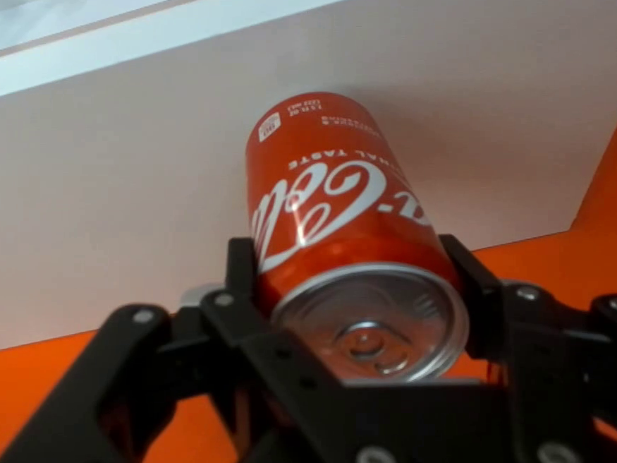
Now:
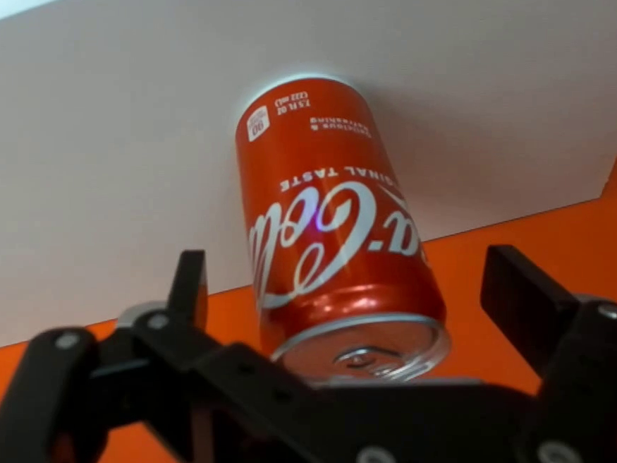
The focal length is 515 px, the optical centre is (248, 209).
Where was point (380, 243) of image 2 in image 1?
moved
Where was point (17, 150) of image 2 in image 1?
[53, 182]
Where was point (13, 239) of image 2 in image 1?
[40, 254]
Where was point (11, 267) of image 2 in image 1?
[36, 277]
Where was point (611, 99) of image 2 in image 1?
[578, 151]
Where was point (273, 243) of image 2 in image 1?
moved
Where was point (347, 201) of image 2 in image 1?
moved
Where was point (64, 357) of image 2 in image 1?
on the gripper
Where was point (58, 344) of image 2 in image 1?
on the gripper
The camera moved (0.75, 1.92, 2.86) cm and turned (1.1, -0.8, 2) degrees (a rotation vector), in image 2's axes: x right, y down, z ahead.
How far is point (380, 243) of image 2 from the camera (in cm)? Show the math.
Match in image 1: it moved, so can't triangulate
Depth ≈ 14.8 cm
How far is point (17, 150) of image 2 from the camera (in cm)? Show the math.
Match in image 1: (53, 182)
Lens distortion: small
With the camera's turn undone = (53, 182) rotated by (-1.1, 0.8, -2) degrees = (61, 199)
Parallax in y = 199 − 150 = 49 px
Pixels from centre = 199 − 209 = -10 px
Depth = (focal length × move down − pixels from centre × move ahead) ÷ parallax = (515 × 1.92 − (-10) × 2.86) ÷ 49 = (988.8 − (-28.6)) ÷ 49 = 1017.4 ÷ 49 = 20.8 cm
